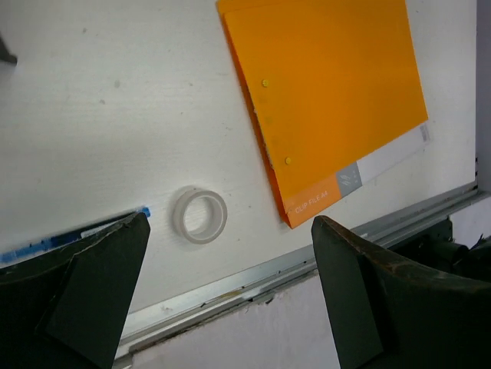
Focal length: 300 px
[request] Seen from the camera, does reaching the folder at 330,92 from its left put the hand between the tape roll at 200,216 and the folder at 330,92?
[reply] Yes.
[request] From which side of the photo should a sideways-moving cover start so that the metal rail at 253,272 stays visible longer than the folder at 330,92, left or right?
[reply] Right.
